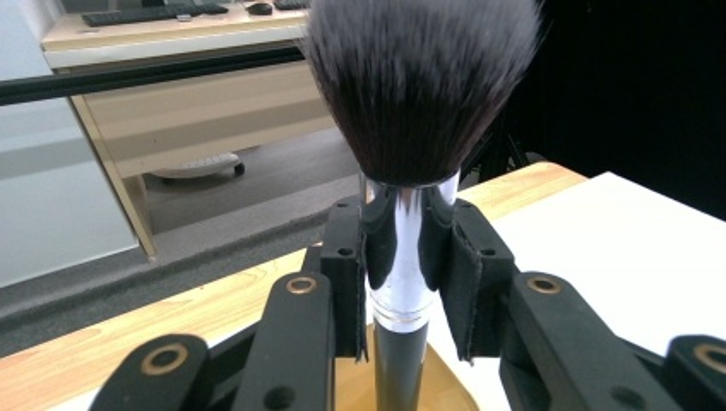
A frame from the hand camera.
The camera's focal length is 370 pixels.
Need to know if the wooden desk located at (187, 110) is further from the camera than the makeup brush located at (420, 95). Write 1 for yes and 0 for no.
1
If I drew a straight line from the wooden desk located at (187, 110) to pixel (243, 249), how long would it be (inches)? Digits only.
20.7
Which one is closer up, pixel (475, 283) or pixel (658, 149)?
pixel (475, 283)
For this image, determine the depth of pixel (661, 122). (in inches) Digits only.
41.8
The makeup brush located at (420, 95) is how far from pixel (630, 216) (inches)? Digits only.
20.2
